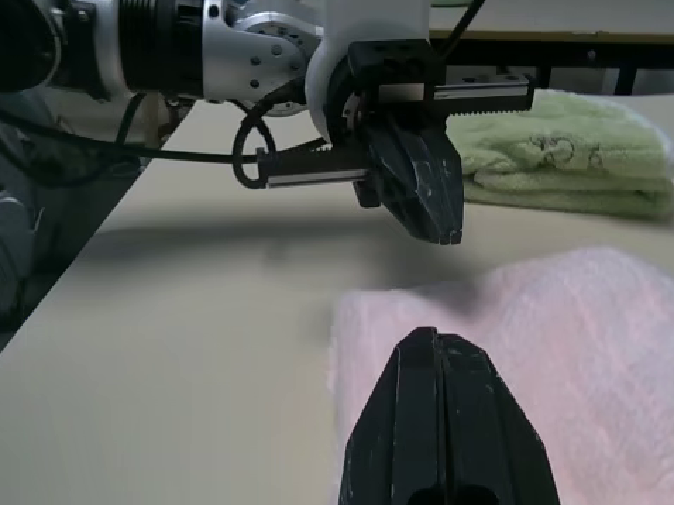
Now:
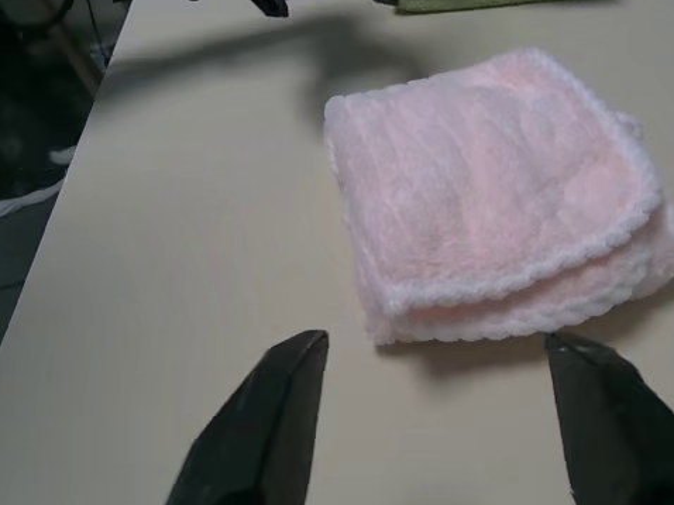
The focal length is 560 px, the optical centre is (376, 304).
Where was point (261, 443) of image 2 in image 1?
on the gripper
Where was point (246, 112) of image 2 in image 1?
[250, 286]
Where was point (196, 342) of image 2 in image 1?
out of view
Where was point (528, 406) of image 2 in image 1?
out of view
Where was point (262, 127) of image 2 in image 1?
[264, 311]
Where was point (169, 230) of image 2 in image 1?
[111, 438]
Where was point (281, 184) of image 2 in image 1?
[266, 396]
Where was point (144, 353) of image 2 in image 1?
out of view
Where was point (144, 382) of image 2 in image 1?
out of view
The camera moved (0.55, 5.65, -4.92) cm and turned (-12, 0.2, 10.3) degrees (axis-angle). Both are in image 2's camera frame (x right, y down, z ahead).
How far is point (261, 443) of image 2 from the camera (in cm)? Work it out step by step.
Same point in image 1: it moves with the camera, so can't triangulate
Depth ~ 8.0 cm
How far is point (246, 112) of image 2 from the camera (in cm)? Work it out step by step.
Same point in image 1: (250, 286)
Lens distortion: small
With the camera's turn undone = (250, 286) rotated by (12, -0.2, -10.3) degrees = (233, 191)
Parallax in y = 191 - 112 = 79 px
Pixels from centre = 191 - 304 = -113 px
Depth = (focal length * move down - pixels from centre * move ahead) / parallax = (560 * 5.65 - (-113) * (-4.92)) / 79 = (3164 - 555.96) / 79 = 2608.04 / 79 = 33.0 cm
